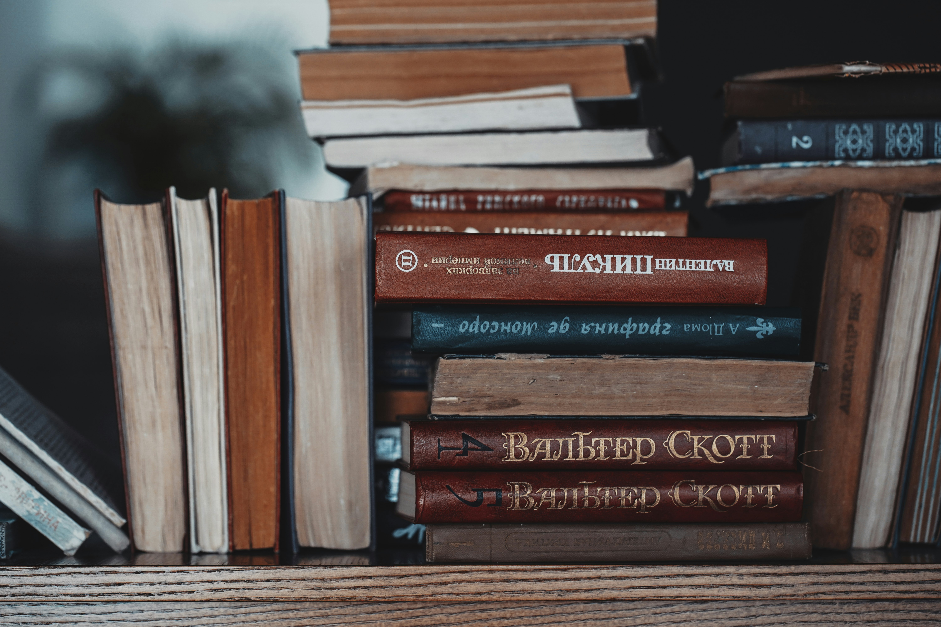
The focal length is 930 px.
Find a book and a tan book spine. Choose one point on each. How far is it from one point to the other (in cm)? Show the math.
Book: at (601, 495), depth ~ 48.6 cm
Tan book spine: at (614, 542), depth ~ 48.7 cm
Gap across the image ~ 2.6 cm
Depth gap = 48.7 - 48.6 = 0.1 cm
Straight-line distance = sqrt(gap across the image**2 + depth gap**2) = sqrt(2.6**2 + 0.1**2) = 2.6 cm
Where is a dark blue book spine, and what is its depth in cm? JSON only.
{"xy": [607, 331], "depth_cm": 48.6}
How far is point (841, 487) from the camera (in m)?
0.517
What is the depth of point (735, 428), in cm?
49.4
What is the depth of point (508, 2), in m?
0.583
